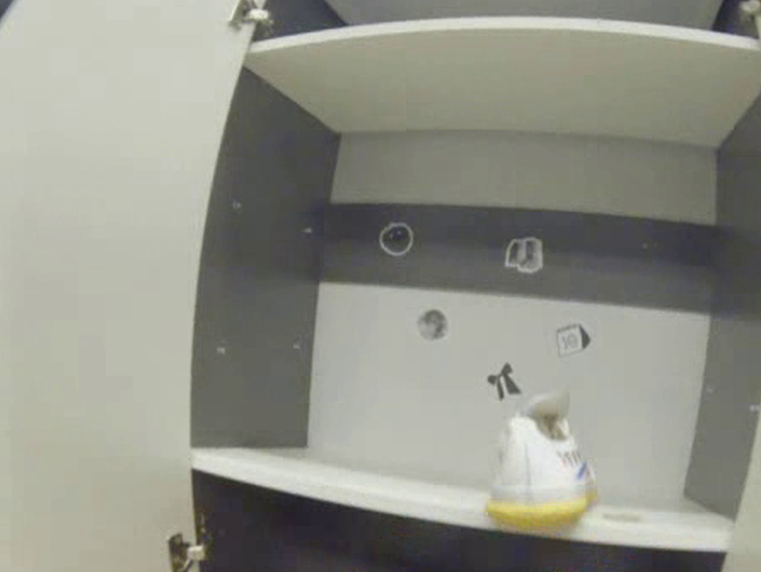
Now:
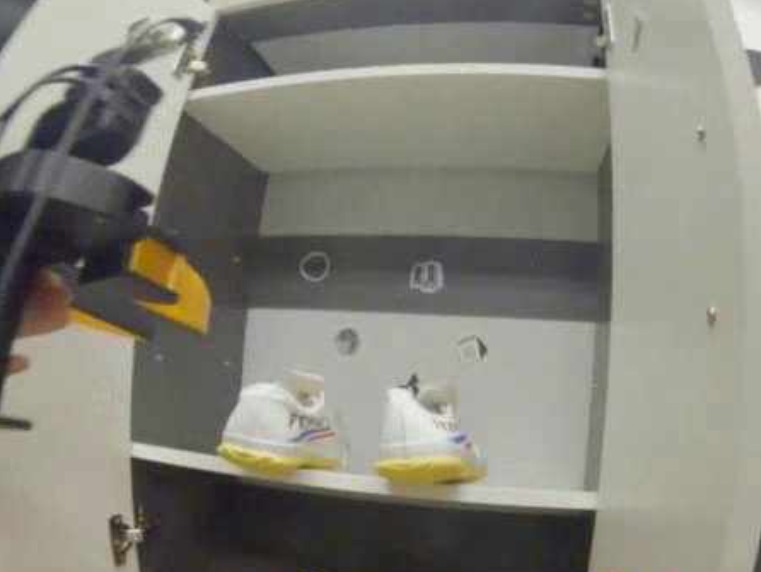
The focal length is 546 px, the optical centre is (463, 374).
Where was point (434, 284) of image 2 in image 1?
[532, 263]
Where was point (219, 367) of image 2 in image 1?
[288, 351]
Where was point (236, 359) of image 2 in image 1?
[306, 341]
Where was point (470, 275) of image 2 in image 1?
[573, 255]
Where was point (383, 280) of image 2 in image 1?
[474, 257]
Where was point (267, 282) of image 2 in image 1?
[340, 254]
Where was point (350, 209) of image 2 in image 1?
[435, 175]
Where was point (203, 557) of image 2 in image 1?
[274, 563]
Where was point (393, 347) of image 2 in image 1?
[484, 333]
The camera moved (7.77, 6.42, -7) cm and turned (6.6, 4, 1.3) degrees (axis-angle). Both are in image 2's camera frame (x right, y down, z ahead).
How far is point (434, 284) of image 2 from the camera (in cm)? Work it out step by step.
In image 1: (532, 263)
Lens distortion: too large to triangulate
Depth ≈ 78.1 cm
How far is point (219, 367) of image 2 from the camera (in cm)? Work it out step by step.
In image 1: (288, 351)
Lens distortion: too large to triangulate
Depth ≈ 67.1 cm
